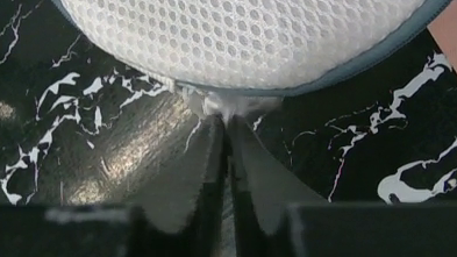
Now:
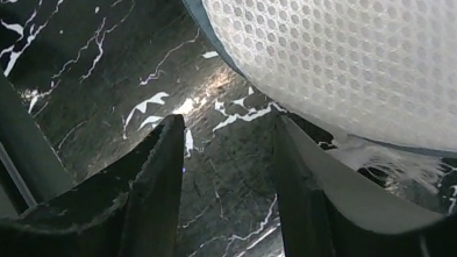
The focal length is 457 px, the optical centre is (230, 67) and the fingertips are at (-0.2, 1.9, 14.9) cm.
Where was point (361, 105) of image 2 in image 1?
[179, 48]
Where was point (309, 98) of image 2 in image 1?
[135, 46]
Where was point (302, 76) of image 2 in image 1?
[129, 25]
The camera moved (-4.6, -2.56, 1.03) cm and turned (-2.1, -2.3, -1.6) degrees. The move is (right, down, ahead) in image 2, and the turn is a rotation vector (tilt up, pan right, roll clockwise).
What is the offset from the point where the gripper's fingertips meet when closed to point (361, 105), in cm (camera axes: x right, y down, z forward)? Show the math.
Same point in image 1: (179, 48)
Lens distortion: small
Without the rotation = (179, 48) rotated by (2.1, 2.3, 1.6) degrees = (198, 30)
Shift in x = 198 - 361 = -163 px
Pixels from centre = 198 - 230 = -32 px
Depth = (focal length × move right - pixels from centre × move ahead) / shift = (457 × (-4.6) - (-32) × 1.03) / (-163) = (-2102.2 - (-32.96)) / (-163) = -2069.24 / (-163) = 12.7 cm
Right of the camera = (x - centre x) × depth / focal length = (361 - 230) × 12.7 / 457 = 3.6 cm
Down from the camera = (y - centre y) × depth / focal length = (105 - 67) × 12.7 / 457 = 1.1 cm
From the fingertips = (right, down, depth) - fingertips = (3.6, 1.1, 12.7) - (-0.2, 1.9, 14.9) = (3.8, -0.8, -2.2) cm
Between the fingers? no
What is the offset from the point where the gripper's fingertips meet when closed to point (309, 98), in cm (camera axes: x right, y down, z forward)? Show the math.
Same point in image 1: (135, 46)
Lens distortion: small
Without the rotation = (135, 46) rotated by (2.1, 2.3, 1.6) degrees = (155, 27)
Shift in x = 155 - 309 = -154 px
Pixels from centre = 155 - 230 = -75 px
Depth = (focal length × move right - pixels from centre × move ahead) / shift = (457 × (-4.6) - (-75) × 1.03) / (-154) = (-2102.2 - (-77.25)) / (-154) = -2024.95 / (-154) = 13.1 cm
Right of the camera = (x - centre x) × depth / focal length = (309 - 230) × 13.1 / 457 = 2.3 cm
Down from the camera = (y - centre y) × depth / focal length = (98 - 67) × 13.1 / 457 = 0.9 cm
From the fingertips = (right, down, depth) - fingertips = (2.3, 0.9, 13.1) - (-0.2, 1.9, 14.9) = (2.5, -1.0, -1.8) cm
Between the fingers? no
